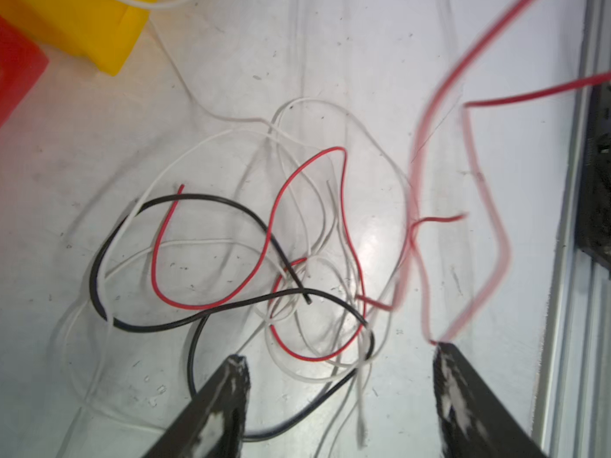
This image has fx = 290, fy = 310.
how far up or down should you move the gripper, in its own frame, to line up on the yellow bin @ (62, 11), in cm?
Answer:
Shift 9.6 cm up.
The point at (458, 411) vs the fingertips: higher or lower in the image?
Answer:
The point at (458, 411) is lower in the image.
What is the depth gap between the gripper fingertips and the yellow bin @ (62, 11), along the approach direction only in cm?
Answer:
Roughly 4.9 cm.
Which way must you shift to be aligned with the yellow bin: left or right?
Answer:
Left for the yellow bin.
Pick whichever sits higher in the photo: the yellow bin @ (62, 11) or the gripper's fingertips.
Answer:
The yellow bin @ (62, 11) is higher in the photo.
